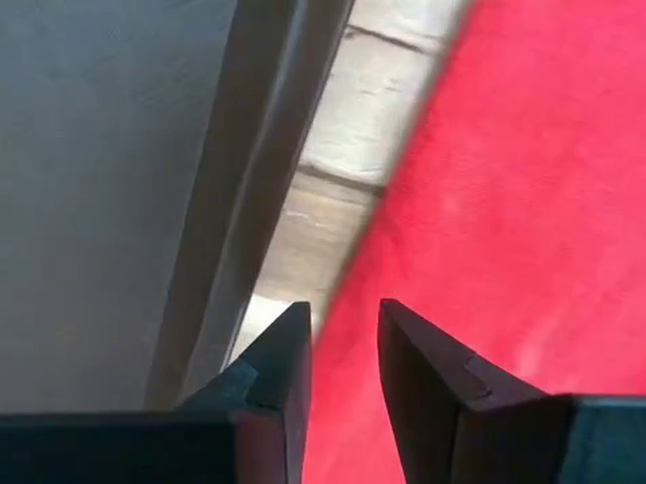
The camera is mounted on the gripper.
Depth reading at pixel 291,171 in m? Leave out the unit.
0.110

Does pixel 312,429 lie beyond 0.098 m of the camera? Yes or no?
yes

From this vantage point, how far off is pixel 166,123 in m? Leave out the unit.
0.106

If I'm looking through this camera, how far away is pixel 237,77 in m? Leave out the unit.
0.100

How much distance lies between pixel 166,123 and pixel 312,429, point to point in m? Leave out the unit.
0.109

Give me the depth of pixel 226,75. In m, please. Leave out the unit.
0.100

